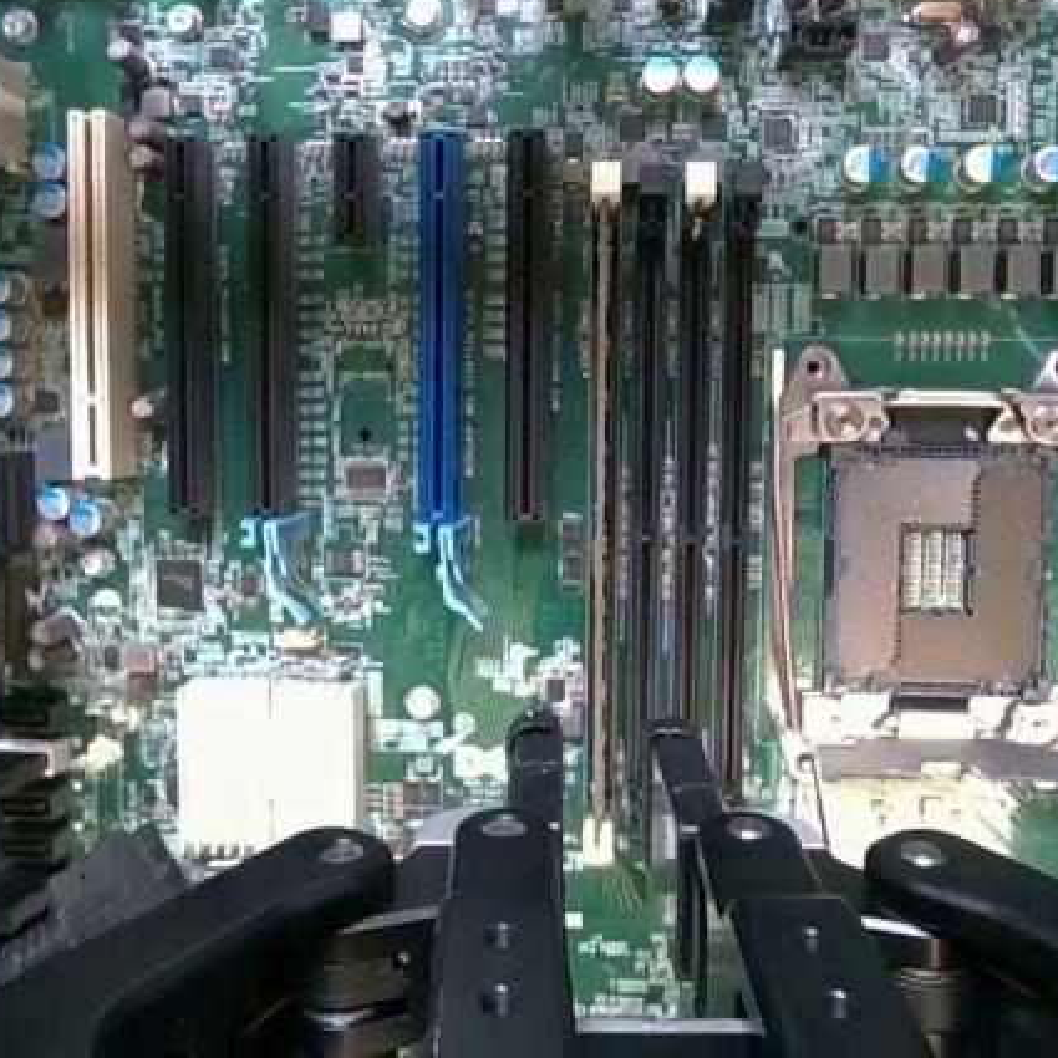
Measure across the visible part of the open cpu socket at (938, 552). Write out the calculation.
True size ≈ 8.1 cm
Edge pixels: (937, 741), (940, 390)
Size in pixels = √((940 − 937)² + (741 − 390)²) = 351 px
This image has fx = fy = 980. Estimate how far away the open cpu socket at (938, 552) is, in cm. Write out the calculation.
Distance from the camera = focal length × true size ÷ size in pixels = 980 × 8.1 ÷ 351 = 22.6 cm
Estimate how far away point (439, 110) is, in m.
0.232
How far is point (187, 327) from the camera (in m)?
0.234
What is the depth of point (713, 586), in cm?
23.1
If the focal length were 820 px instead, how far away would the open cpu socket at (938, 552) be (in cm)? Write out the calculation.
Distance from the camera = focal length × true size ÷ size in pixels = 820 × 8.1 ÷ 351 = 18.9 cm
